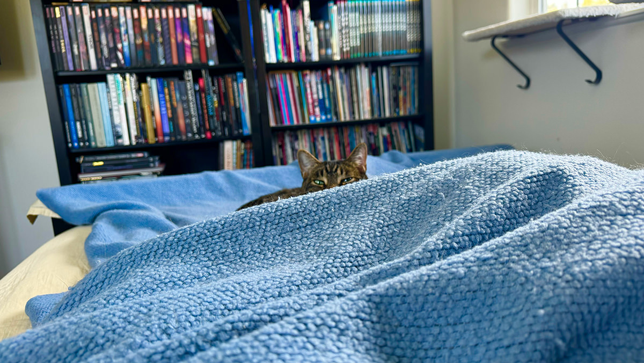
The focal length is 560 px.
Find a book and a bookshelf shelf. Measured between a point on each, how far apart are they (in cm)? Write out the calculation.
Book: at (166, 37), depth ≈ 227.7 cm
Bookshelf shelf: at (152, 69), depth ≈ 227.1 cm
Gap across the image ≈ 14.2 cm
Depth gap = 227.7 − 227.1 = 0.6 cm
Distance = √(gap across the image² + depth gap²) = √(14.2² + 0.6²) = 14.2 cm
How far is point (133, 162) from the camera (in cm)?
234.1
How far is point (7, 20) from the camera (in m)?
2.439
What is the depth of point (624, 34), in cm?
163.9
